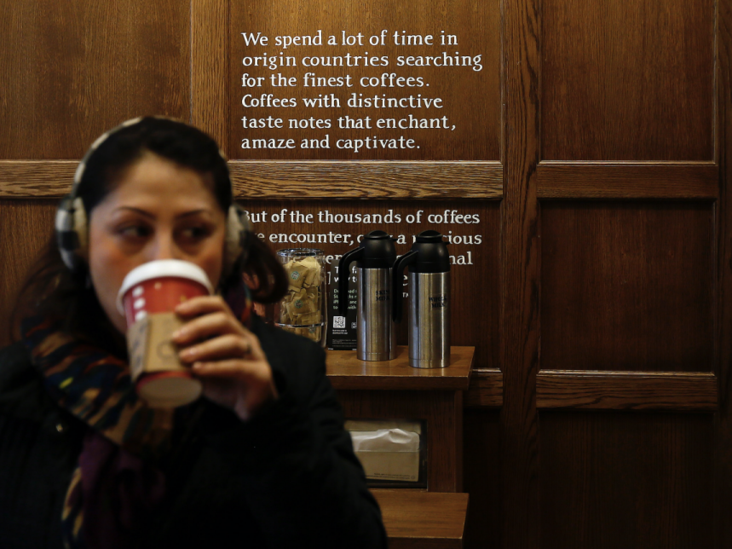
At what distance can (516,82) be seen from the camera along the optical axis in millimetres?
2531

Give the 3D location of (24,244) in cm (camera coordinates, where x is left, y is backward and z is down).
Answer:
(119, -264, -11)

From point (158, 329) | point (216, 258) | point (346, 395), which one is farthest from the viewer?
point (346, 395)

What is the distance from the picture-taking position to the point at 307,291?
2.38 meters

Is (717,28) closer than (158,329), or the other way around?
(158,329)

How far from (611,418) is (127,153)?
6.73 ft

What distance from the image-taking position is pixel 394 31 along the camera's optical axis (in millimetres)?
2575

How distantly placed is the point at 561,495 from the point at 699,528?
0.46 metres

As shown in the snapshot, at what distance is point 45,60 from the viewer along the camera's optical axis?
2602 millimetres

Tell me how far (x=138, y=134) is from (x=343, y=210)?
161cm

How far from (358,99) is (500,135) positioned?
494 mm

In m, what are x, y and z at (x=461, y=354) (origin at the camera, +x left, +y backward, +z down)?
(-0.31, -2.47, 0.26)

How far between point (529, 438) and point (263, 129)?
4.55ft

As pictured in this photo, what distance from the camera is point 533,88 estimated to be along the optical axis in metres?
2.53

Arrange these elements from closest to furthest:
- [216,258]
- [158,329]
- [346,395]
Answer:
[158,329]
[216,258]
[346,395]

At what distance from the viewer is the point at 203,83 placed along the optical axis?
101 inches

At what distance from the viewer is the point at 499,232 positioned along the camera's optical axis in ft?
8.48

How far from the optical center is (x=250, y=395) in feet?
2.92

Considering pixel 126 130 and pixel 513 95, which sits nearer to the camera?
pixel 126 130

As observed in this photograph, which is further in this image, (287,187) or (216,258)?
(287,187)

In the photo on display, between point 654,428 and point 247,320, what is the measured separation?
1.92 metres

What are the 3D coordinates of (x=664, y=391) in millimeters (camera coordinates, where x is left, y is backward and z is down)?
(-985, -2555, 387)

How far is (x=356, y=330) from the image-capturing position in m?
2.50
